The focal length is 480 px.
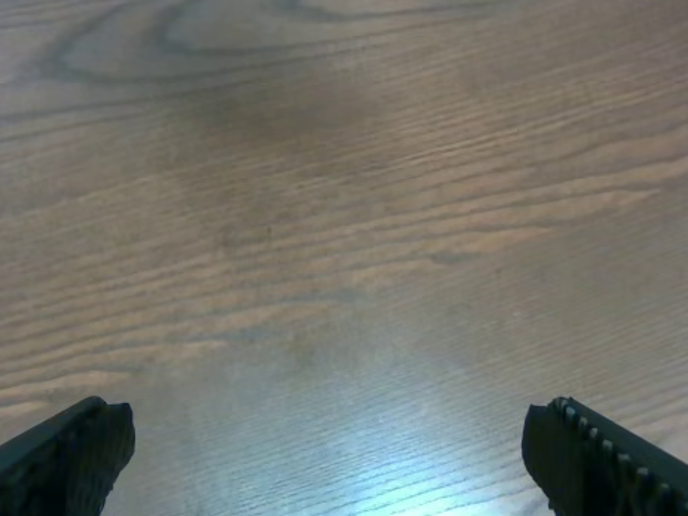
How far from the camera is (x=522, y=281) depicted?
386mm

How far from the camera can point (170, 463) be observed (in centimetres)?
34.2

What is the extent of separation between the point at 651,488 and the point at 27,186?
1.364 feet

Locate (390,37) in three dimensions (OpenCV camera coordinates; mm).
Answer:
(38, -184, 404)

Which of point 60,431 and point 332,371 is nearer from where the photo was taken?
point 60,431

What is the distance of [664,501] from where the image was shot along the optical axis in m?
0.063

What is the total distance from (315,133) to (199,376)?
208mm

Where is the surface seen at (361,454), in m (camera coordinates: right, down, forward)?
(0.013, 0.144, 0.356)

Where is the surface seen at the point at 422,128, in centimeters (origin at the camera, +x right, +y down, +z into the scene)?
(6.4, -10.6, 39.6)

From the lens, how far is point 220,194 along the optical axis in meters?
0.372

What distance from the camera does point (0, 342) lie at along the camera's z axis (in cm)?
34.1

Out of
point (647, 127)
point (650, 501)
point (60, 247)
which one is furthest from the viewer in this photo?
point (647, 127)

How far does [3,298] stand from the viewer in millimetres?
346

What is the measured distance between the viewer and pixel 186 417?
347 millimetres

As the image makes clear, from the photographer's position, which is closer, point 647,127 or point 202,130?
point 202,130

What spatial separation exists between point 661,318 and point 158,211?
408 millimetres

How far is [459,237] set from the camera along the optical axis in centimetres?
38.6

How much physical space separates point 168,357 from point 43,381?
9.0cm

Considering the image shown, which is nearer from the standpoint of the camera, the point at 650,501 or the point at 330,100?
the point at 650,501

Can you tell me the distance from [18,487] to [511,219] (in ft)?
1.242

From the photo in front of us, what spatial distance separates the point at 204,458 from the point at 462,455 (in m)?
0.190

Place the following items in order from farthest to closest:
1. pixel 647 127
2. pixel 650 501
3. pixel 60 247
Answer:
1. pixel 647 127
2. pixel 60 247
3. pixel 650 501

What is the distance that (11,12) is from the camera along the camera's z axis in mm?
375
